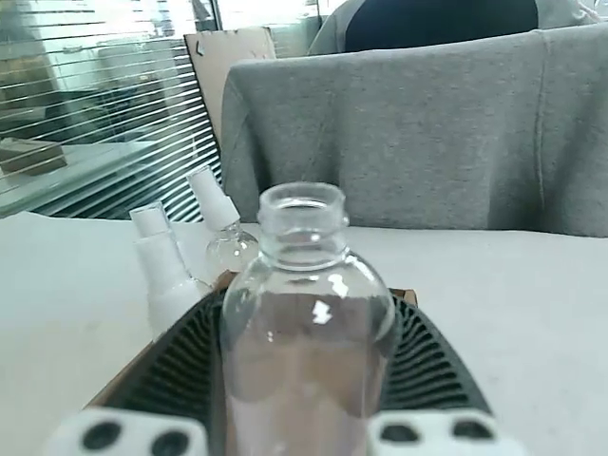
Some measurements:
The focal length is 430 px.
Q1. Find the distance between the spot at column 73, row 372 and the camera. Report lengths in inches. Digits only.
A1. 13.3

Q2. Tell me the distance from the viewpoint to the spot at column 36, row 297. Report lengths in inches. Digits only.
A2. 17.8

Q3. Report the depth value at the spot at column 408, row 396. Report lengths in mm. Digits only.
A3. 87

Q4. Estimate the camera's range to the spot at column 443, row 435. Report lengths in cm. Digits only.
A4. 7.2

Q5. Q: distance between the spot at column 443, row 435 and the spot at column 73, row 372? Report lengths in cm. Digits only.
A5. 34.6

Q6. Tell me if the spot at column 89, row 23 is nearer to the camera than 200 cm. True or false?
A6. true

